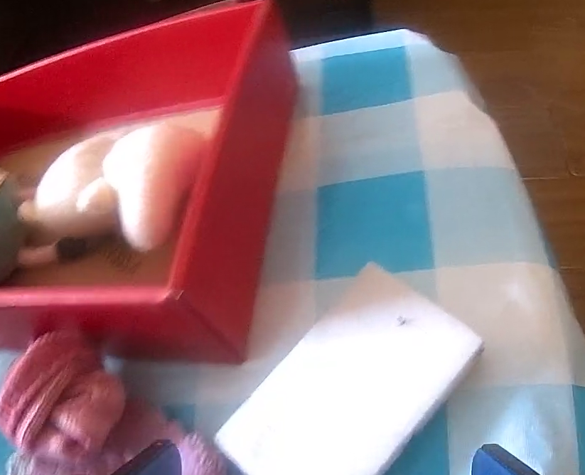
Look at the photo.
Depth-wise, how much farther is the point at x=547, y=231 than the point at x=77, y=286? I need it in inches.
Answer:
9.5 inches.
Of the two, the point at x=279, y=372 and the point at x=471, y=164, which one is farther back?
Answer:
The point at x=471, y=164.
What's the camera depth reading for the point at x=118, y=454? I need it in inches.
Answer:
8.1 inches.
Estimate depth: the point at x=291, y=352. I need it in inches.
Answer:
8.3 inches.
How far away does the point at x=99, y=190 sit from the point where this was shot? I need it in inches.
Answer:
9.4 inches.
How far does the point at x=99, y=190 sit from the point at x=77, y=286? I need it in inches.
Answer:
2.9 inches.
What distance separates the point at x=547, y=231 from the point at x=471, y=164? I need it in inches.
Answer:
12.8 inches.
